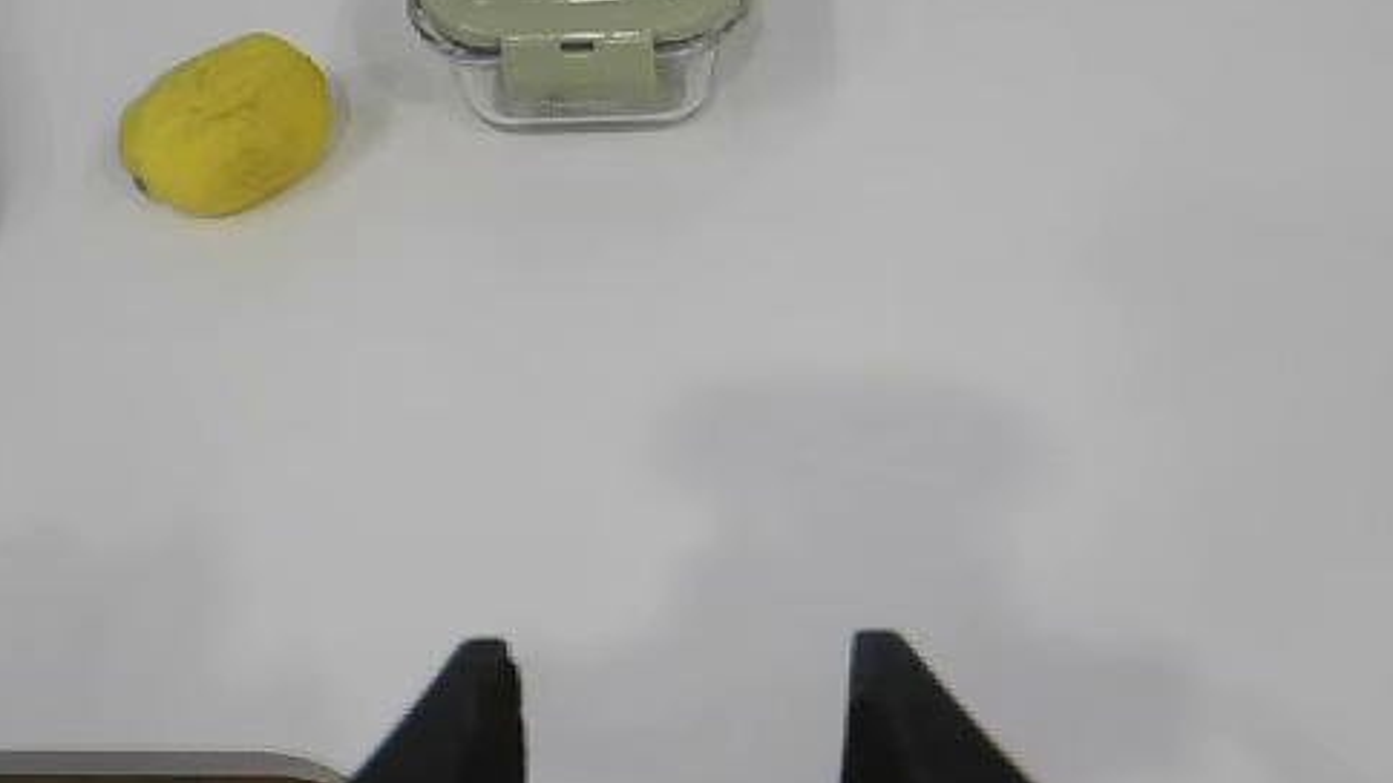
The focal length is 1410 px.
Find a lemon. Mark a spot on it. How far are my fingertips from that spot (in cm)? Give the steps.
Where the fingertips would meet: pixel (671, 732), depth ~ 12.1 cm
Lemon: pixel (228, 128), depth ~ 43.1 cm
Ahead = object depth - fingertip depth = 43.1 - 12.1 = 31.0 cm
Right of the fingertips ~ -13.7 cm
Down from the fingertips ~ -11.9 cm
Distance = sqrt(ahead**2 + right**2 + down**2) = sqrt(31.0**2 + (-13.7)**2 + (-11.9)**2) = 35.9 cm
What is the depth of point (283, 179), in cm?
45.4
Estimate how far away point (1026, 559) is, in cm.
38.0
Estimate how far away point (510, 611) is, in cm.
37.4
